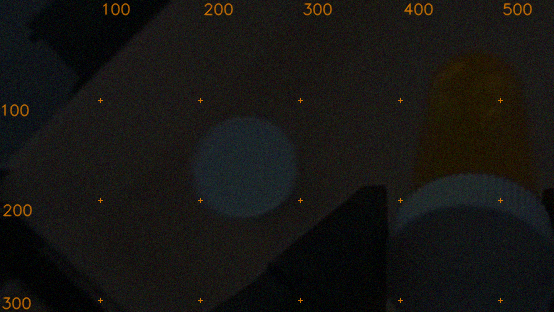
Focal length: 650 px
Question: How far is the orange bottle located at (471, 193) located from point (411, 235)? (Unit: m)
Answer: 0.010

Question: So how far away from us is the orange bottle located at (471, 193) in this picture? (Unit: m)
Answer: 0.089

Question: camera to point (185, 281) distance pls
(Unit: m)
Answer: 0.235

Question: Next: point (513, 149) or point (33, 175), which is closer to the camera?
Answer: point (513, 149)

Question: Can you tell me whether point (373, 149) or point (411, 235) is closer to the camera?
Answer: point (411, 235)

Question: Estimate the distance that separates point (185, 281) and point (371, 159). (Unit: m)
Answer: 0.075

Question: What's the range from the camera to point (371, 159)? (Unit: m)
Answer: 0.230

